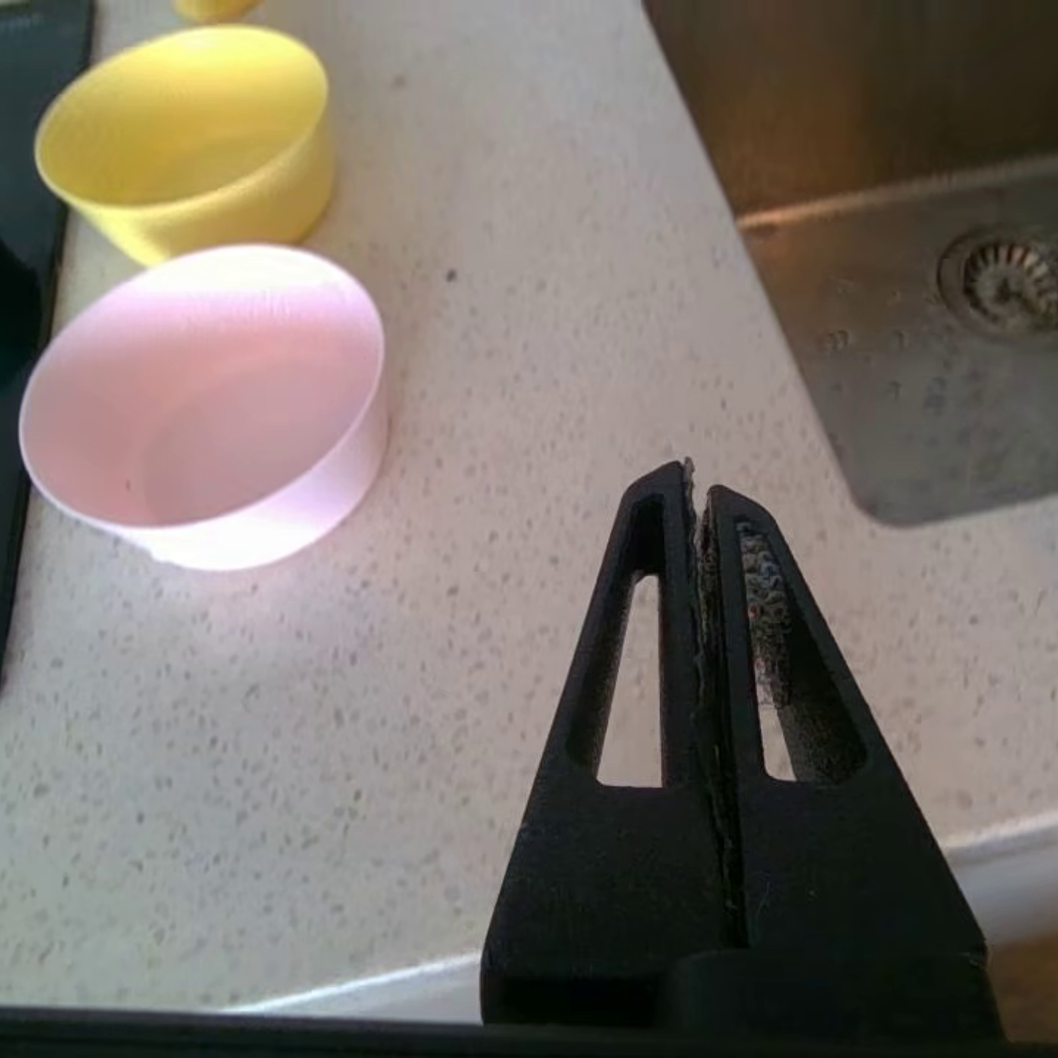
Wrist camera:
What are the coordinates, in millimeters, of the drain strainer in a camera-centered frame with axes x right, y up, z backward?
(281, 170, -644)
